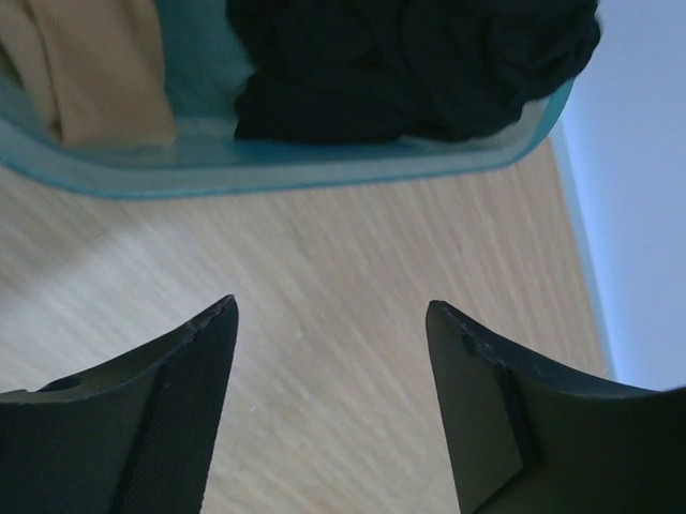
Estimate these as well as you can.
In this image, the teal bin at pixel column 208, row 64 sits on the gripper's left.
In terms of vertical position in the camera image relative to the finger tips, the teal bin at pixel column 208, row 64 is further up.
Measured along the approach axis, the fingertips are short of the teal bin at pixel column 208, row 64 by 177mm.
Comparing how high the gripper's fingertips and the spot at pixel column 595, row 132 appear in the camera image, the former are lower.
